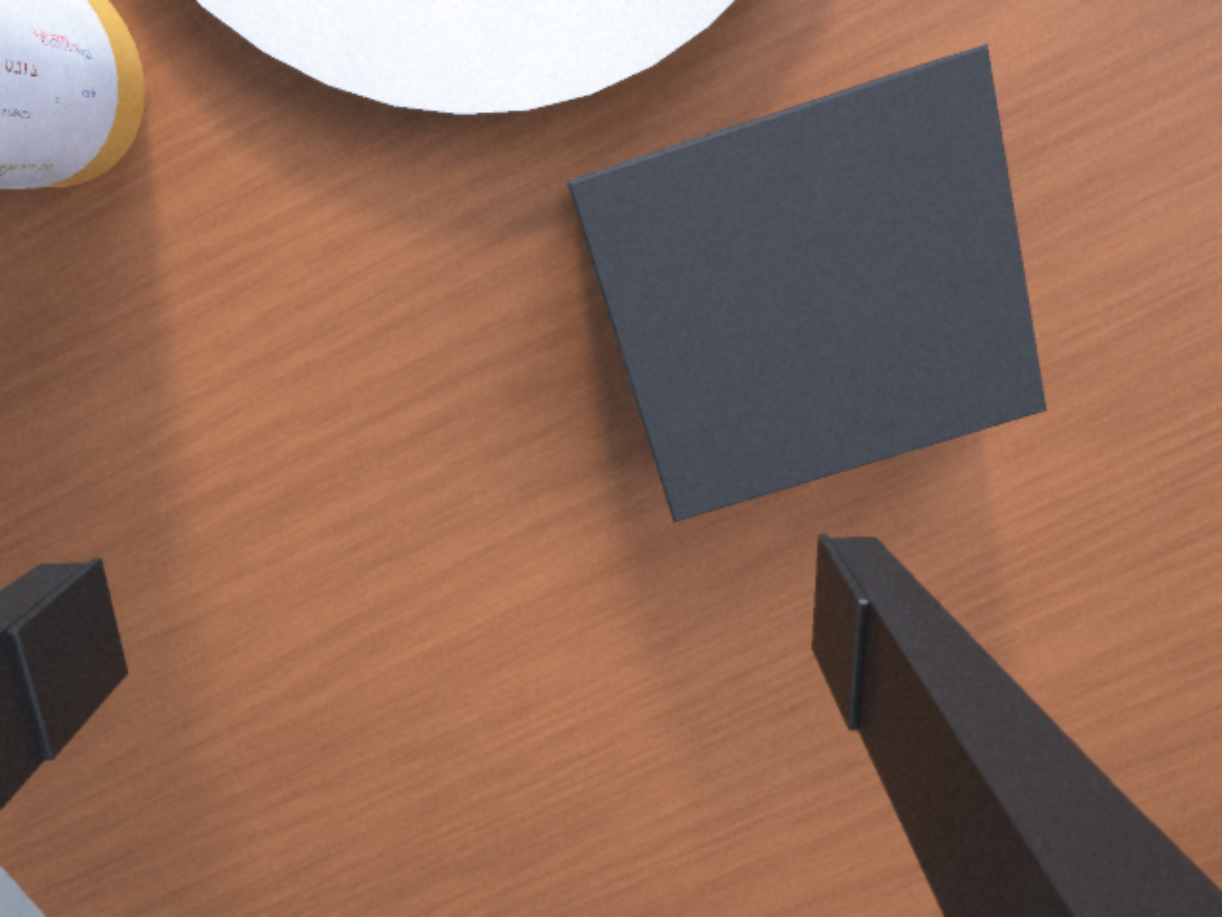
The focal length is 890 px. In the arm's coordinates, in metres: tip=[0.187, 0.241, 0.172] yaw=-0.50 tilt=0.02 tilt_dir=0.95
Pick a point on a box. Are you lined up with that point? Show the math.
Box: pixel (818, 285)
Where the gripper would land: (535, 349)
Offset right in the picture ≈ 0.073 m
Offset up in the picture ≈ 0.023 m
Picture right, in the arm's axes = (cos(yaw), sin(yaw)) = (cos(-0.50), sin(-0.50)) = (0.878, -0.479)
Picture up, in the arm's axes = (-sin(yaw), cos(yaw)) = (0.479, 0.878)
Move = offset right · picture right + offset up · picture up = 0.073 · (0.878, -0.479) + 0.023 · (0.479, 0.878) = (0.075, -0.015) m
Target = tip + move = (0.187, 0.241) + (0.075, -0.015) = (0.262, 0.226) m
Distance to move = √(0.075² + (-0.015)²) = 0.076 m
Lined up (within 0.02 m)? 0.076 ≥ 0.02, so no
